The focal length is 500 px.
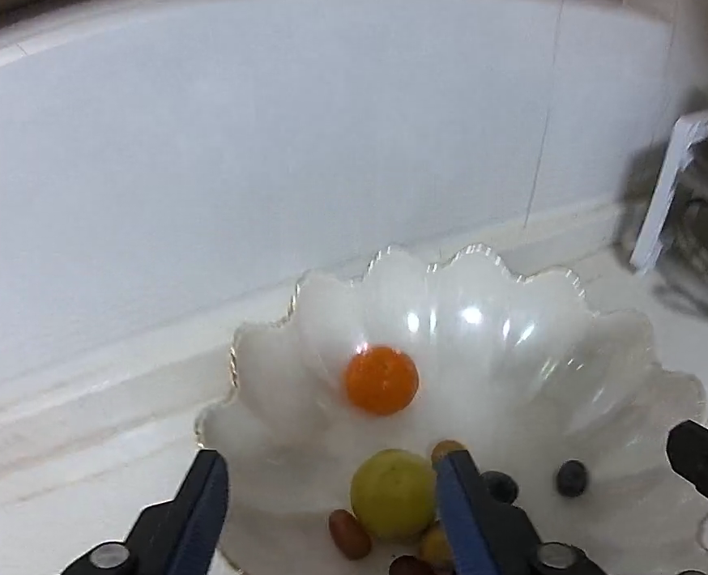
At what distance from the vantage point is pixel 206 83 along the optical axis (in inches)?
9.07

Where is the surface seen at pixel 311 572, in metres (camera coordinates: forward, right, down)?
(0.212, -0.020, 0.137)

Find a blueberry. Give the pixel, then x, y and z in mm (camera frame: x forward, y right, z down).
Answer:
[573, 479], at (261, 133, 111)

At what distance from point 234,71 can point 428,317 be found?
8.05 inches

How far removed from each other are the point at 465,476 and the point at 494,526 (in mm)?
18

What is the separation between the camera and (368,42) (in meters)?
0.258

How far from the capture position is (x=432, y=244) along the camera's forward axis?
0.378m

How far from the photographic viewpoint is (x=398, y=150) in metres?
0.314

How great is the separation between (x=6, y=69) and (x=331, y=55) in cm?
16.8

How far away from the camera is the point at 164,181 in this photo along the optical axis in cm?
24.9

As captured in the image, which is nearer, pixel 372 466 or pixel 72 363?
pixel 372 466

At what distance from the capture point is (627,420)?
0.902ft

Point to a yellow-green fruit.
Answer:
[393,495]

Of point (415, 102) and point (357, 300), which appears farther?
point (357, 300)

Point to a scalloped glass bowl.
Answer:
(622, 368)

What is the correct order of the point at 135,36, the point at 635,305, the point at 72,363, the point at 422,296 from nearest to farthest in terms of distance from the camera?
the point at 135,36, the point at 72,363, the point at 422,296, the point at 635,305

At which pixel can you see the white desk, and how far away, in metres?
(31,513), 0.248 metres

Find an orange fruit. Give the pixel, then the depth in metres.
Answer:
(381, 380), 0.300 metres

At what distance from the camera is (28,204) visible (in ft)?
0.702

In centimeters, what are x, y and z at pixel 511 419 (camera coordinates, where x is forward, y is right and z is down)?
(30.9, 10.5, 8.5)

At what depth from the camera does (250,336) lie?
279 millimetres

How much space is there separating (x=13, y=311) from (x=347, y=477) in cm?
22.0
